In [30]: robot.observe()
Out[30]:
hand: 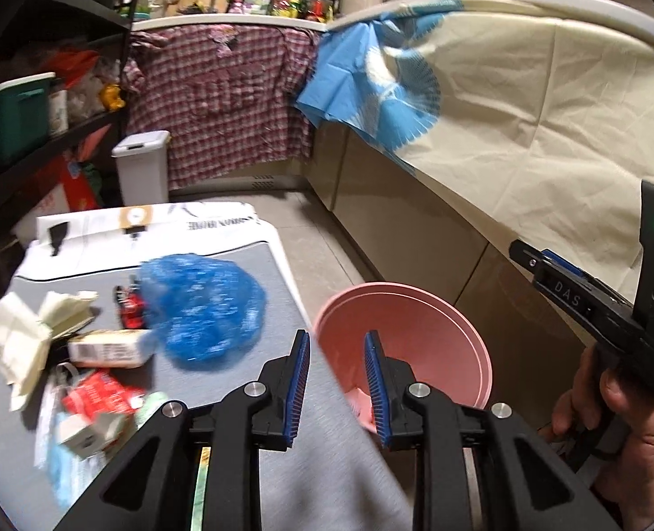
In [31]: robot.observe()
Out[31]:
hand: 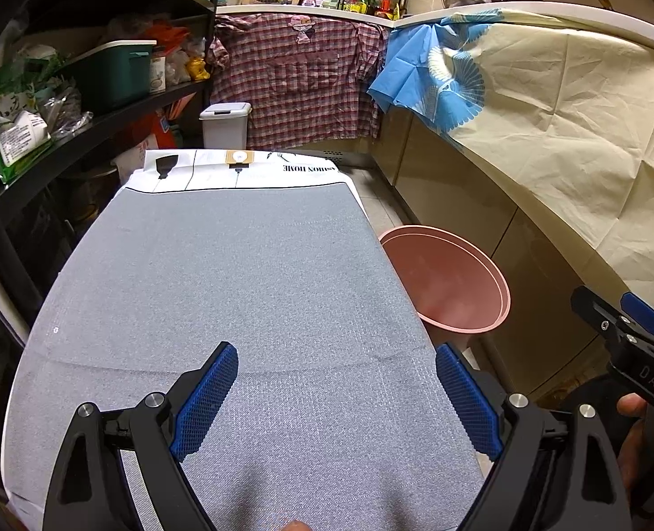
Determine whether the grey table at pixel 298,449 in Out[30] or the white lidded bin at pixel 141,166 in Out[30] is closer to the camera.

the grey table

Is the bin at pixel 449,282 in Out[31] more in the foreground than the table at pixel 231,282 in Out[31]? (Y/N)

N

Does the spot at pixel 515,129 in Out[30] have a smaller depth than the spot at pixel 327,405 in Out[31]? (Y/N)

N

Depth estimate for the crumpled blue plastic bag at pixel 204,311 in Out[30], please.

approximately 22.0cm

